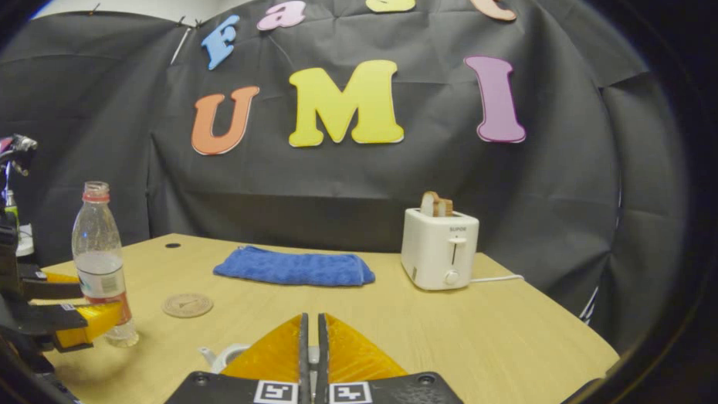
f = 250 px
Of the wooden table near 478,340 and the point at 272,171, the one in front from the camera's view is the wooden table near 478,340.
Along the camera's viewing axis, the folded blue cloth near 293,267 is 52.4 cm out.
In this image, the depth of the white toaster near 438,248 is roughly 45.2 cm.
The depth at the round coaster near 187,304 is 30.7 cm.
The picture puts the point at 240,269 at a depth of 47.6 cm.
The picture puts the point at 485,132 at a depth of 59.5 cm.
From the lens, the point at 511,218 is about 62.4 cm away.
